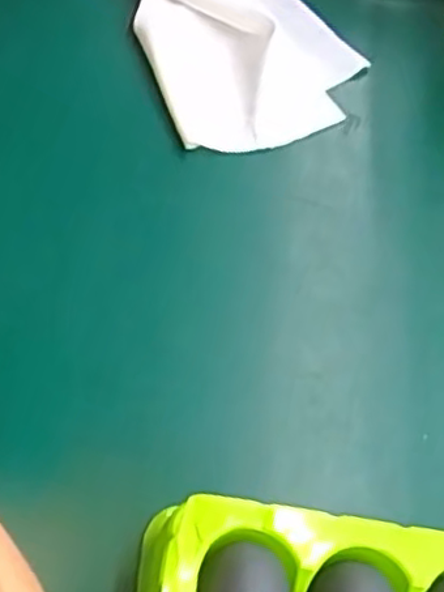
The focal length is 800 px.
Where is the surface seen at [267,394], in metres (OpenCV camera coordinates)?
(0.015, 0.033, 0.263)

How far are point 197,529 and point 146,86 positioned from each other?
198mm

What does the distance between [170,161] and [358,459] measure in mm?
140

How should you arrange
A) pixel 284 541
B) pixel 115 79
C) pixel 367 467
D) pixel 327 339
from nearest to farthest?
1. pixel 284 541
2. pixel 367 467
3. pixel 327 339
4. pixel 115 79

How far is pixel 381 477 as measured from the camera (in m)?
0.251

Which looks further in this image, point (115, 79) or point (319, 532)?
point (115, 79)

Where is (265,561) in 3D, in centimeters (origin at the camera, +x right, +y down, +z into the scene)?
(1.1, 6.9, 20.1)

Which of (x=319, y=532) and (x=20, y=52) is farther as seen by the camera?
(x=20, y=52)

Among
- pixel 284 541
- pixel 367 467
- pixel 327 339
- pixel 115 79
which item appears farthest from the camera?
pixel 115 79

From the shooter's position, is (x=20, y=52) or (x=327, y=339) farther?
(x=20, y=52)

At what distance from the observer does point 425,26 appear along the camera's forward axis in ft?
1.263

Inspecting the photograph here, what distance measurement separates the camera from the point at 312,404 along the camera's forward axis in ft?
0.866

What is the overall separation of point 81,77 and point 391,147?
5.18 inches

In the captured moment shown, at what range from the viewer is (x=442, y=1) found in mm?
394

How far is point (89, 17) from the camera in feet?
1.163

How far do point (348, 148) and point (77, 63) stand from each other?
0.391 feet

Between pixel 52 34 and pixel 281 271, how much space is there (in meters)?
0.151

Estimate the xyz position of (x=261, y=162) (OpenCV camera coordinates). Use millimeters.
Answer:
(16, -52, 318)

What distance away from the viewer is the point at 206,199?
30.7 centimetres

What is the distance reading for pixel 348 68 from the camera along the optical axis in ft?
1.140

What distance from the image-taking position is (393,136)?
0.336 meters

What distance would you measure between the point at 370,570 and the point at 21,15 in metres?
0.278

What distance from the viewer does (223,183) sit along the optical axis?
312 mm
